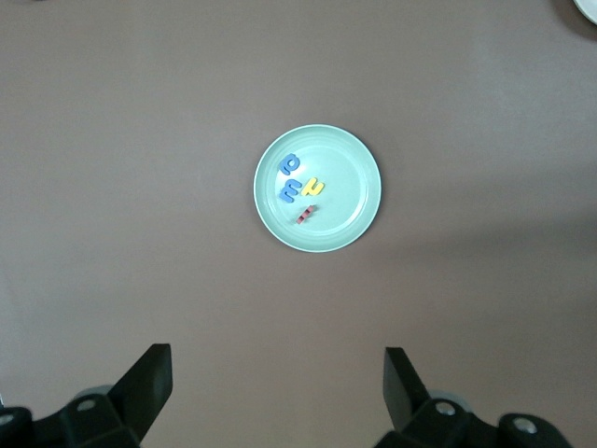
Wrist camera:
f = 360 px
- Is the width of the green plate above 500 mm?
A. Yes B. No
- B
- Please tell me the depth of the green plate as seen from the camera.
A. 582 mm B. 365 mm
- A
